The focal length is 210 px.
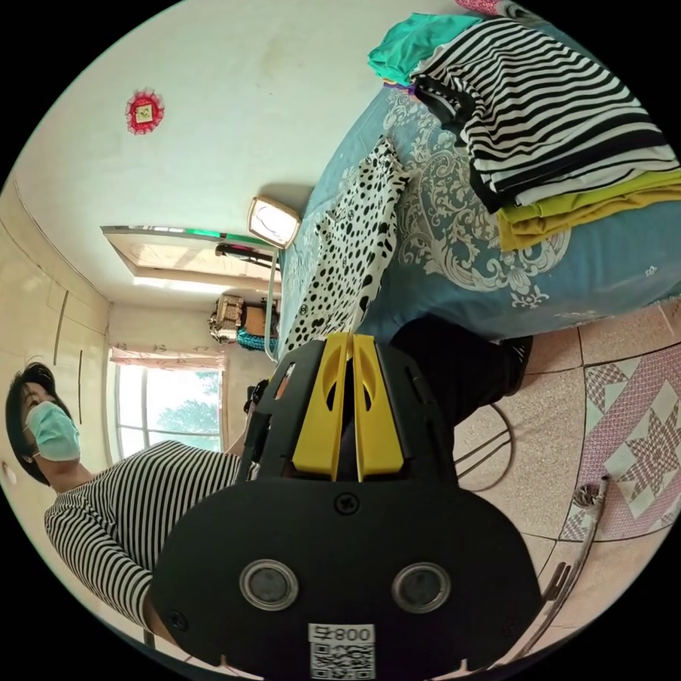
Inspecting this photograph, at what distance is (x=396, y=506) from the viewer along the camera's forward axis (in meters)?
0.04

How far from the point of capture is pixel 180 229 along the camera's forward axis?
1.54m

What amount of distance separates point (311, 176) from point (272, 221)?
0.49 m

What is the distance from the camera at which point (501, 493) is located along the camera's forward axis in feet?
2.01

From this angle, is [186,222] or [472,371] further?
[186,222]

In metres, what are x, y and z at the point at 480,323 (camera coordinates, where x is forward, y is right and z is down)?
(0.376, 0.287, -0.036)

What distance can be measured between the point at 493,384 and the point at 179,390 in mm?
4653

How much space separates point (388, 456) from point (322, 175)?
5.038ft

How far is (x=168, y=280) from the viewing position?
2.39 metres

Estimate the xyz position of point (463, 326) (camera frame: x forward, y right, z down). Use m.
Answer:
(0.419, 0.273, -0.030)

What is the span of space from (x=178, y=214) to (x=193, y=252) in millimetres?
640

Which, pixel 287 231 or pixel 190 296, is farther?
pixel 190 296

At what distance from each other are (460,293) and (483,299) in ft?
0.14

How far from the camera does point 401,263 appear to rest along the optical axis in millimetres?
460

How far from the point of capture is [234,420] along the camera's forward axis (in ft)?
11.91

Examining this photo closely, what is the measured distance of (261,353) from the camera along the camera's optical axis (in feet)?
12.43

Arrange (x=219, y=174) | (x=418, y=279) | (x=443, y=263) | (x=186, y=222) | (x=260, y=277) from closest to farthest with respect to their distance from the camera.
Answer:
(x=443, y=263) → (x=418, y=279) → (x=219, y=174) → (x=186, y=222) → (x=260, y=277)

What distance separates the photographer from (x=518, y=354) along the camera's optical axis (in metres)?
0.59

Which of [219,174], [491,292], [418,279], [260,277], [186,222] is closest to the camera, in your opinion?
[491,292]

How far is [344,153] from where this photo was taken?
33.46 inches

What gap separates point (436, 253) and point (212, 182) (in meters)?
1.65

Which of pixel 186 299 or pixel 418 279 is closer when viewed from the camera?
pixel 418 279

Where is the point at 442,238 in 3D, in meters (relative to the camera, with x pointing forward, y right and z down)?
(0.353, 0.198, -0.197)
